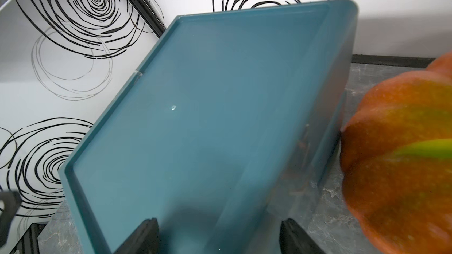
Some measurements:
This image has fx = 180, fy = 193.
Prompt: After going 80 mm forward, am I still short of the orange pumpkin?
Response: no

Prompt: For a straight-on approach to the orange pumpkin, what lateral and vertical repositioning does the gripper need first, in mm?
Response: right 150 mm, up 6 mm

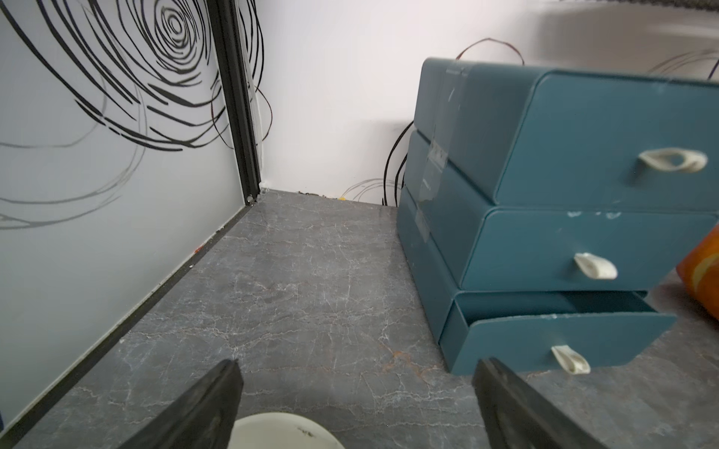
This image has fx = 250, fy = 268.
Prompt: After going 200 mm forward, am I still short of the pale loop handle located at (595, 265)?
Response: no

